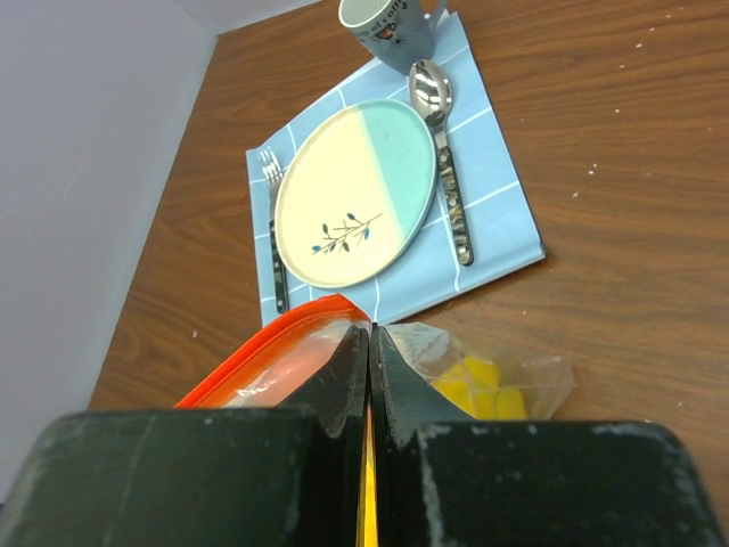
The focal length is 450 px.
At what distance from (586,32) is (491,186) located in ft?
0.484

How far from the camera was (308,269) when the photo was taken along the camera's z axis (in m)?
0.473

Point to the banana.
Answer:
(478, 382)

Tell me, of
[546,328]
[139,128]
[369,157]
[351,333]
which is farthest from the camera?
[139,128]

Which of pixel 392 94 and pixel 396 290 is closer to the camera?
pixel 396 290

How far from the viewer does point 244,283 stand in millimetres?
547

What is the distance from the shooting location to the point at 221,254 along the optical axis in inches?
23.26

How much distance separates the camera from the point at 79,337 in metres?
0.696

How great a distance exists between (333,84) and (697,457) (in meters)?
0.506

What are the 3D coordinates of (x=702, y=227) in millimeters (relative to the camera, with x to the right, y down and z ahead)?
(212, -34, 285)

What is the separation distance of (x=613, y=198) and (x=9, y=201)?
0.731 m

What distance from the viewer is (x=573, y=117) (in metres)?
0.355

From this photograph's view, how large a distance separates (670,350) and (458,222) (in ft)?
0.588

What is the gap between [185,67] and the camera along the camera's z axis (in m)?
0.758

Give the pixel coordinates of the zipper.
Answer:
[268,348]

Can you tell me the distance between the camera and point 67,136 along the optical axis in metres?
0.645

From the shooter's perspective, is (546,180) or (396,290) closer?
(546,180)

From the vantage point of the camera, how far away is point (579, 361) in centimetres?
30.8

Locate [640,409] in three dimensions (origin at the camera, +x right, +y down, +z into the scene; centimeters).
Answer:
(16.9, 8.1, 28.0)
